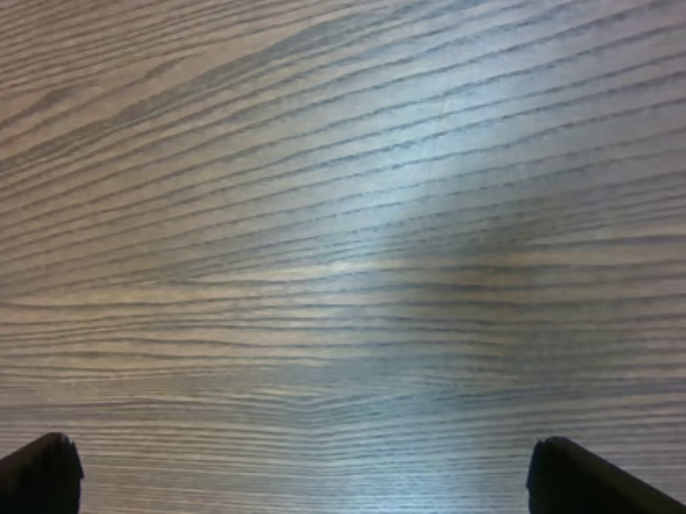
Query: What depth would a depth sensor at the camera report for the spot at pixel (311, 30)? Reply in plain English.
Result: 10.5 in, roughly.
Query: How far is the spot at pixel (190, 385) from where the picture was taken? Reply in plain English.
Result: Somewhere near 12.2 in.
Query: Give an estimate of the distance between the spot at pixel (311, 30) and the spot at pixel (79, 302). Reply in plain English.
Result: ~8.3 in
Query: Quick sanity check: the spot at pixel (228, 31) more than 5.2 in out from the camera? Reply YES or NO.
Result: YES
